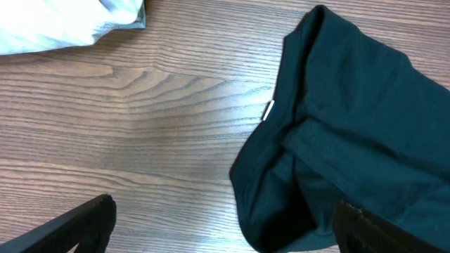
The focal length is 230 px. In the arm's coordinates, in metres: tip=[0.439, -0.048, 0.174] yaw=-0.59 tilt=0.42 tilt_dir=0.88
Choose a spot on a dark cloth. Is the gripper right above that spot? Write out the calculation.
Dark cloth: at (349, 144)
Where the gripper would land: (218, 149)
Gap right in the picture ≈ 0.159 m
Gap up in the picture ≈ 0.007 m
Picture right, in the arm's axes = (cos(yaw), sin(yaw)) = (cos(-0.59), sin(-0.59)) = (0.831, -0.556)
Picture up, in the arm's axes = (-sin(yaw), cos(yaw)) = (0.556, 0.831)
Move = gap right · picture right + gap up · picture up = 0.159 · (0.831, -0.556) + 0.007 · (0.556, 0.831) = (0.136, -0.083) m
Target = tip + move = (0.439, -0.048) + (0.136, -0.083) = (0.575, -0.131) m
Length of the move = √(0.136² + (-0.083)²) = 0.159 m
Lined up (within 0.02 m)? 0.159 ≥ 0.02, so no
